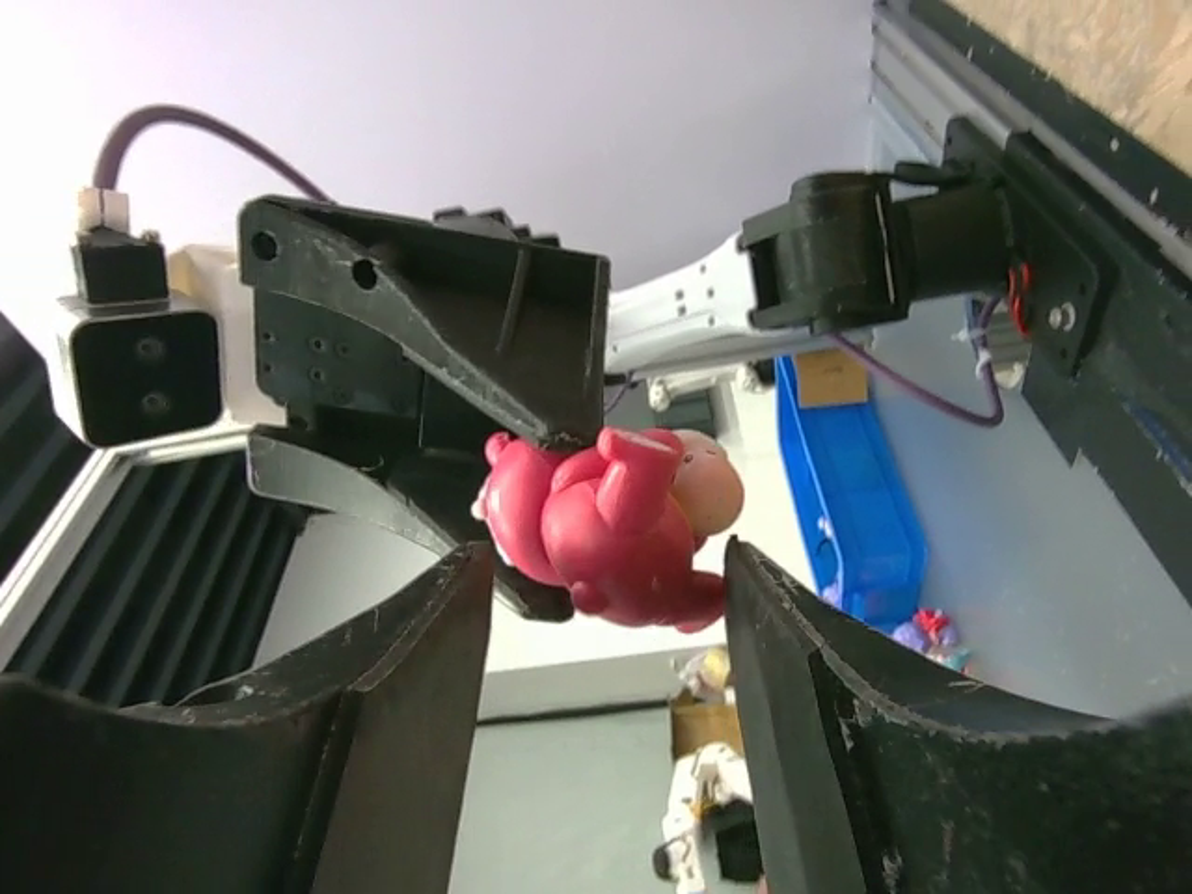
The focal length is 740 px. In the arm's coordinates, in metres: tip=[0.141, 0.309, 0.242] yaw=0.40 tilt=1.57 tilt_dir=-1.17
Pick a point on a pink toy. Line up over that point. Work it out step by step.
Pink toy: at (609, 520)
Where the gripper would land: (604, 546)
Error right in the image ≈ -0.015 m
Error up in the image ≈ 0.005 m
Image right, in the arm's axes = (cos(yaw), sin(yaw)) = (cos(0.40), sin(0.40)) = (0.921, 0.389)
Image up, in the arm's axes = (-sin(yaw), cos(yaw)) = (-0.389, 0.921)
Move = error right × image right + error up × image up = -0.015 × (0.921, 0.389) + 0.005 × (-0.389, 0.921) = (-0.016, -0.001) m
Goal = tip + move = (0.141, 0.309) + (-0.016, -0.001) = (0.125, 0.308) m
Distance to move = √((-0.016)² + (-0.001)²) = 0.016 m
Lined up to begin with (within 0.02 m)? 0.016 < 0.02, so yes
